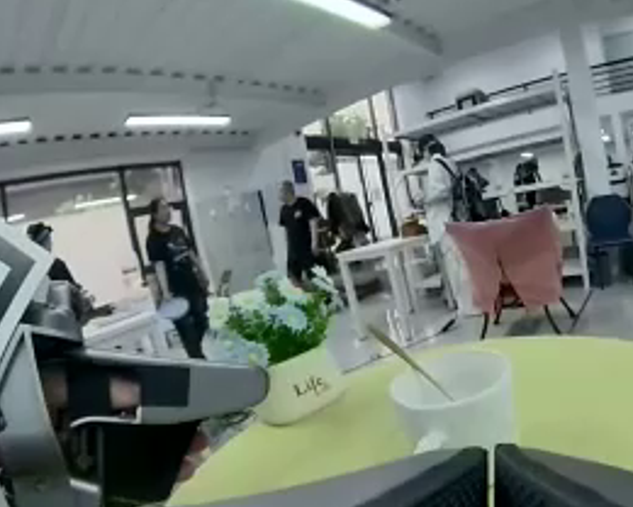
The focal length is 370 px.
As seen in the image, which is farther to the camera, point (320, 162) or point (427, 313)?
point (320, 162)

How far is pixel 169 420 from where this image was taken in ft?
0.645

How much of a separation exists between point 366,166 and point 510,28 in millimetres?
2990

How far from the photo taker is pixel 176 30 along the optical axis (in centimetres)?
334.2

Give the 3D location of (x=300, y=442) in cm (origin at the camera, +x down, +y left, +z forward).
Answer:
(21.8, 3.1, 42.9)

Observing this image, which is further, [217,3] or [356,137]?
[356,137]

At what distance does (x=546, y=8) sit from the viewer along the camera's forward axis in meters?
2.901

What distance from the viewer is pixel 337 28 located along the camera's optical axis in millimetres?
3553

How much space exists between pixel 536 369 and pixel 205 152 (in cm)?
656.0

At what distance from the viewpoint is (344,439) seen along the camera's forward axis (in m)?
0.402

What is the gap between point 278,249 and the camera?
6.452 meters

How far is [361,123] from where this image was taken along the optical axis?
5.801 metres

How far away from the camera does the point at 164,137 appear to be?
20.296ft

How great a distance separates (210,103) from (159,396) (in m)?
5.183

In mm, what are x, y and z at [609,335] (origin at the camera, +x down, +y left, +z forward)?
(514, -1709, 1698)

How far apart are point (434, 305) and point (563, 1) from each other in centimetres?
352.1

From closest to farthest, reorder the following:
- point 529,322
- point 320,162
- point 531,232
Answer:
point 531,232 < point 529,322 < point 320,162

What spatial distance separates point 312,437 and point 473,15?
4289 millimetres

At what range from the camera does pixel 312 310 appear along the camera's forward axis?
1.604 ft

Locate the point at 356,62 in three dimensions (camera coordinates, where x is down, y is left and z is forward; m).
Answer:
(-2.316, -0.347, 4.355)

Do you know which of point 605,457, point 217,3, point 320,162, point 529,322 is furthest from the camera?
point 320,162

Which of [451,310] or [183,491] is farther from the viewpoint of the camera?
[451,310]

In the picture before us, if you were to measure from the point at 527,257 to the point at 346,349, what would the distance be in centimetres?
189.7
